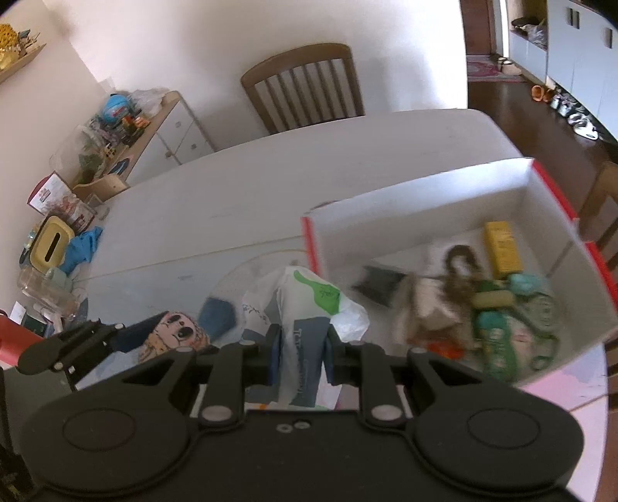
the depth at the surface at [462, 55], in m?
Roughly 0.868 meters from the viewpoint.
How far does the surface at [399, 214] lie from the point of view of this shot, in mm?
The surface at [399, 214] sits about 305 millimeters away.
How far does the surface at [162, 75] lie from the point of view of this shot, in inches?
I'd estimate 38.9 inches.
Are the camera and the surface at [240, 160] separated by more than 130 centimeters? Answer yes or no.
no
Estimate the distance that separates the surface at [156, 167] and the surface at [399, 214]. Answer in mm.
It comes to 947 millimeters.
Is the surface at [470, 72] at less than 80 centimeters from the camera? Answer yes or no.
no
